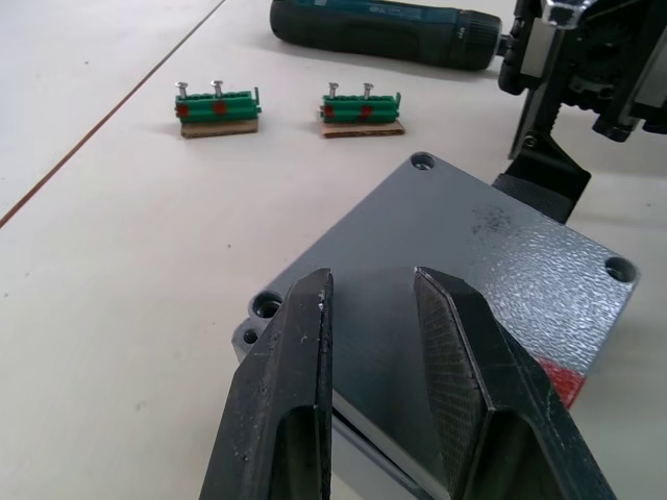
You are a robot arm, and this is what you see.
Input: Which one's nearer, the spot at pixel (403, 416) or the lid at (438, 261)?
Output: the spot at pixel (403, 416)
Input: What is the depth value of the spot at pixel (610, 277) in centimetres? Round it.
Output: 11 cm
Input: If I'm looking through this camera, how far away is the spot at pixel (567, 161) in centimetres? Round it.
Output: 16 cm
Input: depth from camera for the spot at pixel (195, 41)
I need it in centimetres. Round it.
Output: 32 cm
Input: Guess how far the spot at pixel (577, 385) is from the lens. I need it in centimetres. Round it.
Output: 9 cm
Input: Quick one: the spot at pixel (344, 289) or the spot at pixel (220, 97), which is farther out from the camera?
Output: the spot at pixel (220, 97)
